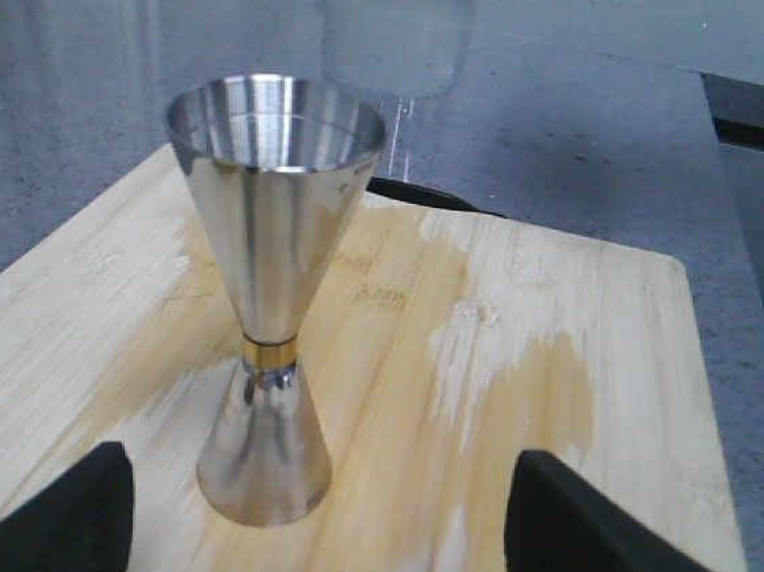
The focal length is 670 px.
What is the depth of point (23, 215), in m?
0.341
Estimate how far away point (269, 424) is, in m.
0.182
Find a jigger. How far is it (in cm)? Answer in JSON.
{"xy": [269, 303], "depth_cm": 15.3}
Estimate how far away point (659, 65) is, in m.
0.646
